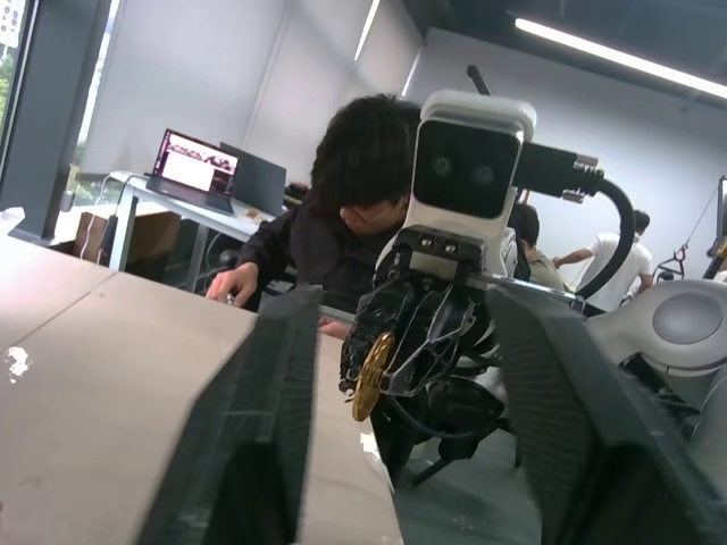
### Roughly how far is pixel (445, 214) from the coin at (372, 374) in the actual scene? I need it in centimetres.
The distance is about 9.7cm.

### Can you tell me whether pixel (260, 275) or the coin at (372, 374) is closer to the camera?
That's the coin at (372, 374).

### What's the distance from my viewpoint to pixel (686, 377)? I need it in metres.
Somewhere near 0.281m.

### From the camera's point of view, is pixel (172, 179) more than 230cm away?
no

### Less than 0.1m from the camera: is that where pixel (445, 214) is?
no

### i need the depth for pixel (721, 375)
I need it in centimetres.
Pixel (721, 375) sits about 27.2cm away.

